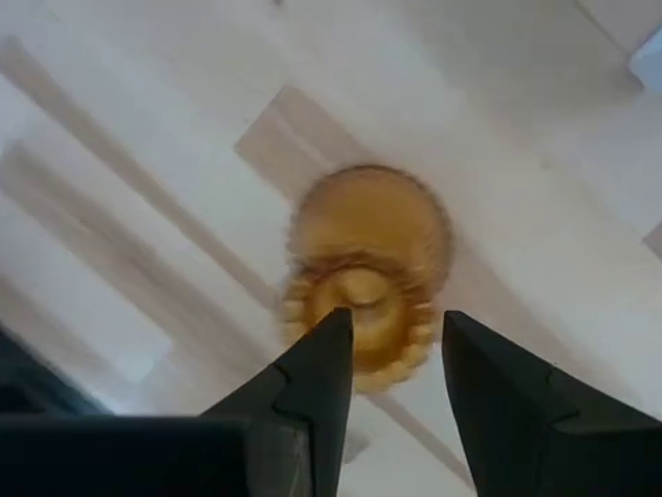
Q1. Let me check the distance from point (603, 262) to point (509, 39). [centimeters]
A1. ~10.0 cm

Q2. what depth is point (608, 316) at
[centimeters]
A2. ~18.9 cm

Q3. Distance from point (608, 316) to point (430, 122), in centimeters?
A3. ~11.5 cm

